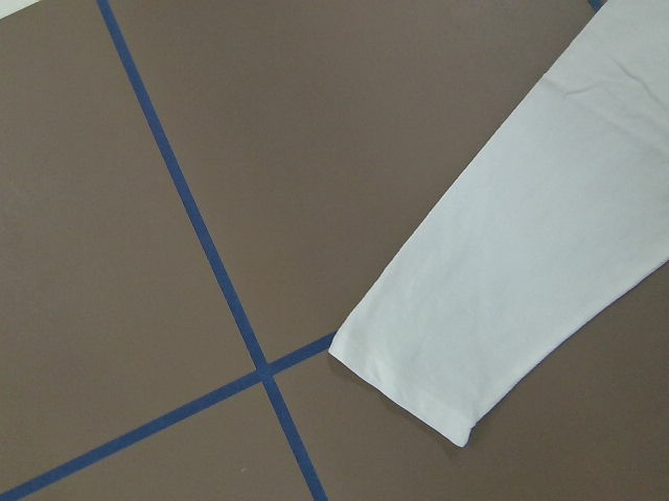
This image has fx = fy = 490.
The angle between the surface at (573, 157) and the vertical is 90°.
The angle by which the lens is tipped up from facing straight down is 10°.
